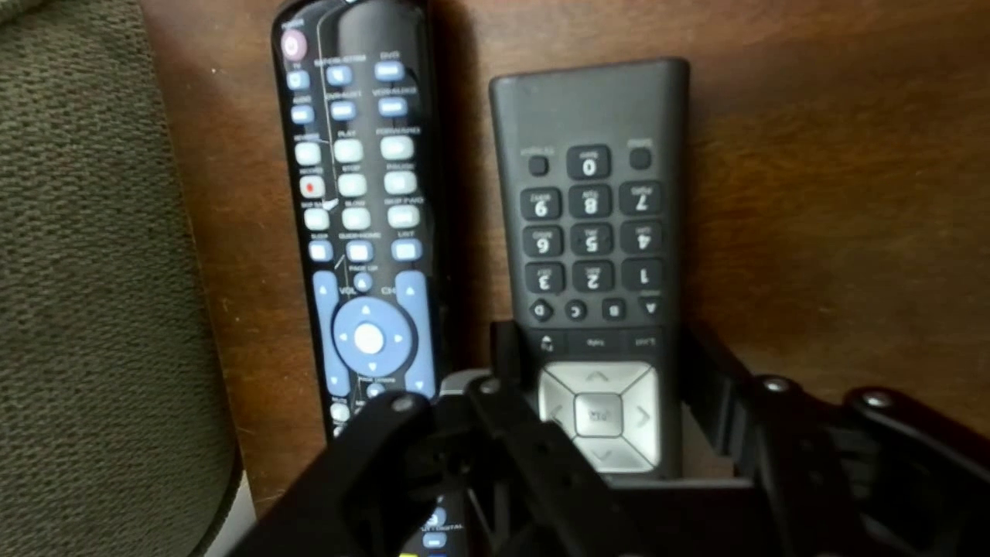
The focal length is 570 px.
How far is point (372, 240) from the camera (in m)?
0.175
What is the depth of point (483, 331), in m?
0.203
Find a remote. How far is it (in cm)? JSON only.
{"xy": [589, 121], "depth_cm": 14.5}
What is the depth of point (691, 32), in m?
0.166
